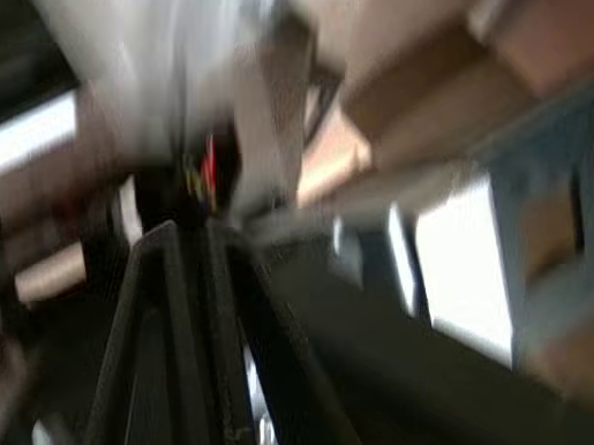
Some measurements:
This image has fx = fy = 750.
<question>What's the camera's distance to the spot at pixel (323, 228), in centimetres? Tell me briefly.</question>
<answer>Maybe 42.1 centimeters.</answer>
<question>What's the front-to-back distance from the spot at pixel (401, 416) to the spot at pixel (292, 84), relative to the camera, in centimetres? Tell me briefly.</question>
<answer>Roughly 29.0 centimeters.</answer>
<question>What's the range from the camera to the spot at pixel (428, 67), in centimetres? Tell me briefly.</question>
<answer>Close to 136.8 centimeters.</answer>
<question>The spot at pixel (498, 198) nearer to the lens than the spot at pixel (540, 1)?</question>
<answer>yes</answer>
